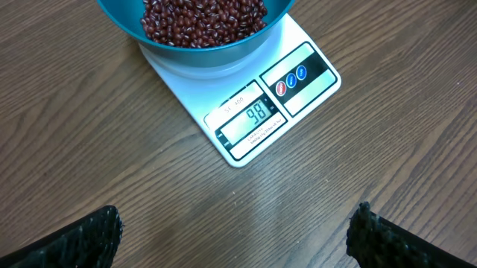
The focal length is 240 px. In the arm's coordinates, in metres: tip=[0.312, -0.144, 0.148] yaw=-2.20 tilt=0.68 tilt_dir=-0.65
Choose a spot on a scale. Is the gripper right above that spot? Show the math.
Scale: at (186, 82)
Where the gripper would land: (236, 200)
Error right in the picture ≈ -0.052 m
Error up in the picture ≈ 0.118 m
Picture right, in the arm's axes = (cos(yaw), sin(yaw)) = (cos(-2.20), sin(-2.20)) = (-0.589, -0.808)
Picture up, in the arm's axes = (-sin(yaw), cos(yaw)) = (0.808, -0.589)
Move = error right * picture right + error up * picture up = -0.052 * (-0.589, -0.808) + 0.118 * (0.808, -0.589) = (0.126, -0.027) m
Target = tip + move = (0.312, -0.144) + (0.126, -0.027) = (0.438, -0.171) m
Distance to move = sqrt(0.126^2 + (-0.027)^2) = 0.129 m
Lined up (within 0.02 m)? 0.129 >= 0.02, so no
